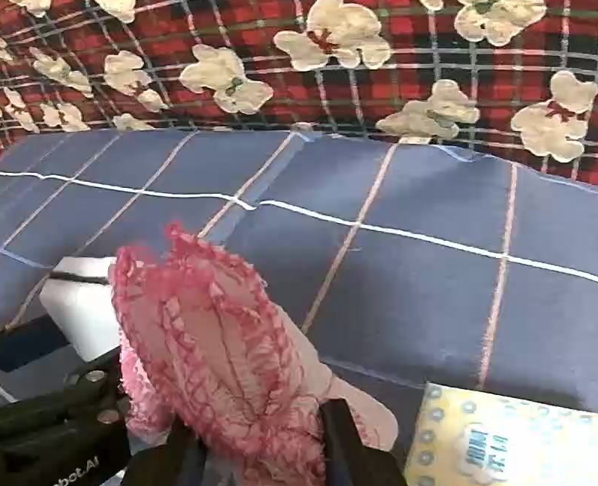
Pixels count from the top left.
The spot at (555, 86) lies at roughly 25.1 cm from the camera.
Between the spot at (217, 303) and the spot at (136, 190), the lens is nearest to the spot at (217, 303).
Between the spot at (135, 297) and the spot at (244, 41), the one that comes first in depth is the spot at (135, 297).
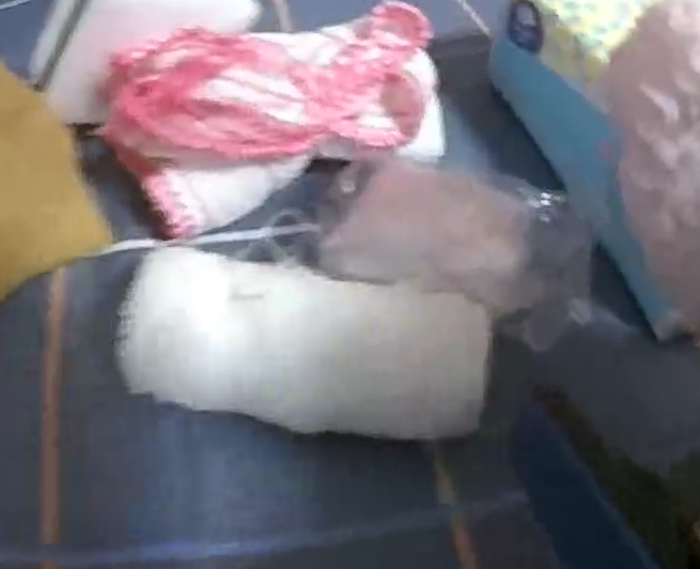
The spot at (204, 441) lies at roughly 14.6 cm from the camera.
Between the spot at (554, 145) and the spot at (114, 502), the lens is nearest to the spot at (114, 502).
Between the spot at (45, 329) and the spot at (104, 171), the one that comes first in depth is the spot at (45, 329).
